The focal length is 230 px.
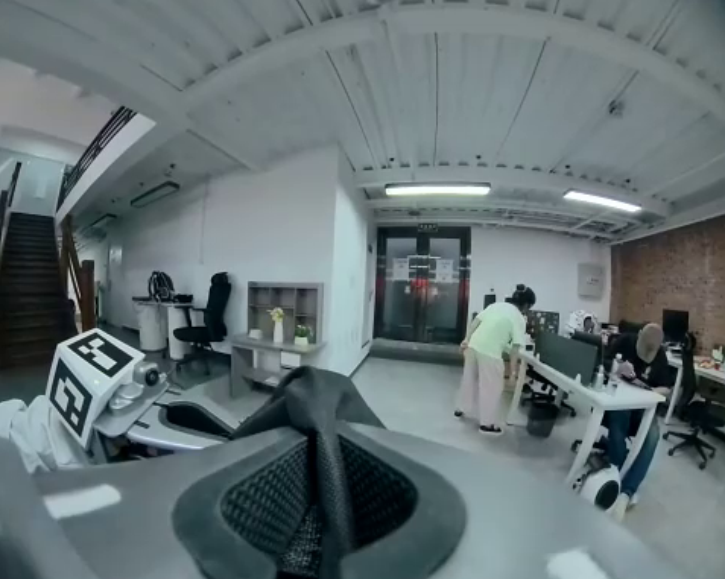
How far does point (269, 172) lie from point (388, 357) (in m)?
3.52

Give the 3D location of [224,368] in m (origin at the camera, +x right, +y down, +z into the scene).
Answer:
(-1.469, 0.839, 2.075)

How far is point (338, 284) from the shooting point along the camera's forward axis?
2.34m

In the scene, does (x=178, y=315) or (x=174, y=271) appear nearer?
(x=178, y=315)

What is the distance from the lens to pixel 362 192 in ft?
10.53

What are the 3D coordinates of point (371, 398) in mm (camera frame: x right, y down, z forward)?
(127, 1233, 2428)

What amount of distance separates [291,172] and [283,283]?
122.2 centimetres

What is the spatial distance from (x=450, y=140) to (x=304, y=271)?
1991 millimetres

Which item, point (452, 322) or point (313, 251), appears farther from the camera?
point (452, 322)

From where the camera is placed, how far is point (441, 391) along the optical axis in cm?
274.2

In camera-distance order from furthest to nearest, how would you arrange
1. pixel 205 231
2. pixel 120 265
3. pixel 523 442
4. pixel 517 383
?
pixel 120 265, pixel 205 231, pixel 517 383, pixel 523 442

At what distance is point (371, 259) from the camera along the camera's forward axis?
4131mm

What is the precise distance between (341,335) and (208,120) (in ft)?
8.39

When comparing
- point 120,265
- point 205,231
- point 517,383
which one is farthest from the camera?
point 120,265

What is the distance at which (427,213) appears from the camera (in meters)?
3.91

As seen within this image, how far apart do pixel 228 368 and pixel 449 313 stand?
372.1 centimetres

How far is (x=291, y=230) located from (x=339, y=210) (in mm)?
538

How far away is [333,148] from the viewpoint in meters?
2.19

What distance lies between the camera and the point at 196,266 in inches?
101.37

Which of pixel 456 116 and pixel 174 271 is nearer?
pixel 456 116

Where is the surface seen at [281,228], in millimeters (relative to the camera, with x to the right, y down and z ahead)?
(-831, -654, 2282)

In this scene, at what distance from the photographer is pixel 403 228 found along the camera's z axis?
4391 millimetres

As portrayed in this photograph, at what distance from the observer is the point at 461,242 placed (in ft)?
13.64
